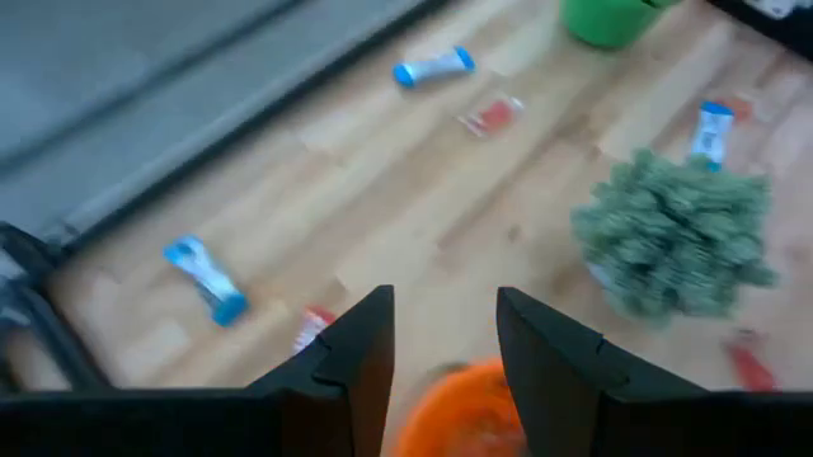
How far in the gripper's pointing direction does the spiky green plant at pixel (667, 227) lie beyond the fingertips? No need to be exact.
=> 19 centimeters.
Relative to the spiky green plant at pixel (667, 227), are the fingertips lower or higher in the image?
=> Lower.
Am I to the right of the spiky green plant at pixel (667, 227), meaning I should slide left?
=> Nope.
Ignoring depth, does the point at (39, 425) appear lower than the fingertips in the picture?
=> Yep.
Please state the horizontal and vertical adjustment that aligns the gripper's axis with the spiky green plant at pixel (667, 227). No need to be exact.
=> Right 18 centimeters and down 4 centimeters.
